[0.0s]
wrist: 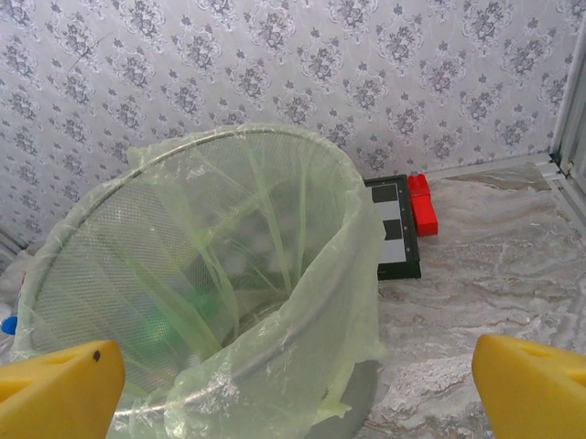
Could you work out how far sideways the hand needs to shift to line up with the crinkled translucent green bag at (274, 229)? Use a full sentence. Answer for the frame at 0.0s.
Lining my fingers up with the crinkled translucent green bag at (274, 229) takes a sideways move of 2.3 cm to the left.

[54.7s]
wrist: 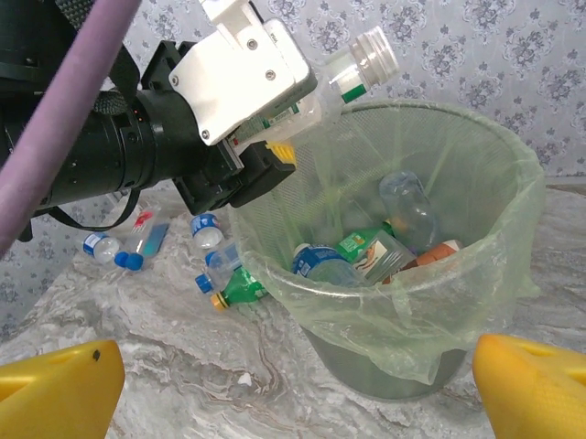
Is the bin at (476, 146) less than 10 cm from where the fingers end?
no

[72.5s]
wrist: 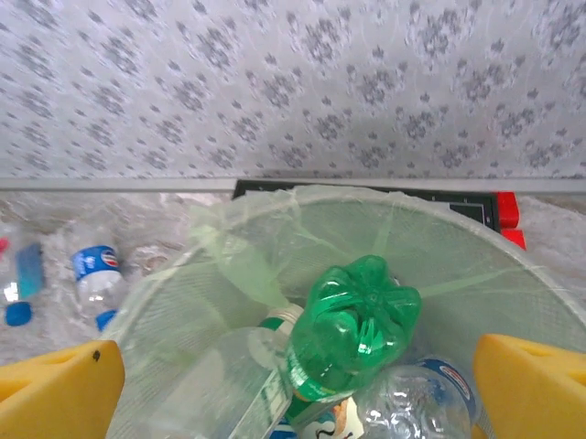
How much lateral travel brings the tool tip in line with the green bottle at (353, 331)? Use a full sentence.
The side offset from the fingertips to the green bottle at (353, 331) works out to 2.9 cm to the right.

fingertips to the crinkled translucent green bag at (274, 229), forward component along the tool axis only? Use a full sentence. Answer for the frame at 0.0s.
Only counting the approach direction, the crinkled translucent green bag at (274, 229) is forward of the fingertip plane by 31.6 cm.

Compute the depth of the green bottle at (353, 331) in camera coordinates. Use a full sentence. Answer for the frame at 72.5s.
Judging by eye, the green bottle at (353, 331) is 17.9 cm from the camera.

